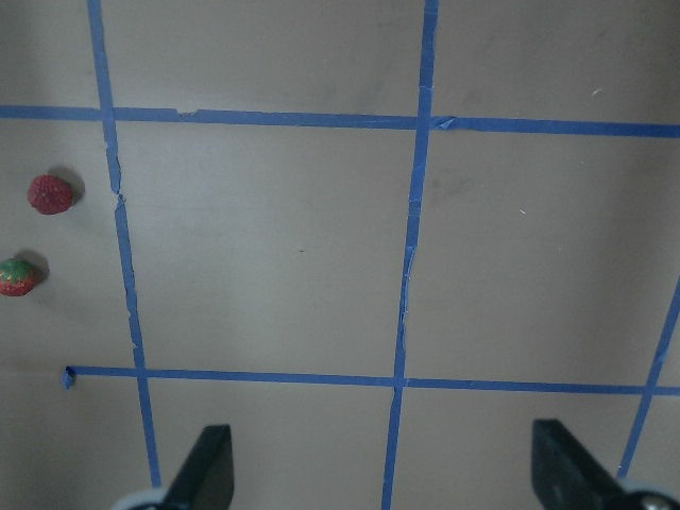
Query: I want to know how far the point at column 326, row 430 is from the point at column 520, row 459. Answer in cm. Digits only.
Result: 19.6
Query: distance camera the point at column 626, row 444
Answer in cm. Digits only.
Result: 48.4
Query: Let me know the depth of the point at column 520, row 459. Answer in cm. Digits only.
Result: 49.3
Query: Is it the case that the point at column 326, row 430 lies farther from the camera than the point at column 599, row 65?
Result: yep
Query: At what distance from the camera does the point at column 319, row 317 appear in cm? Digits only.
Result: 43.9
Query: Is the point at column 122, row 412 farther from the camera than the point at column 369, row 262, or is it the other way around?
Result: point at column 122, row 412
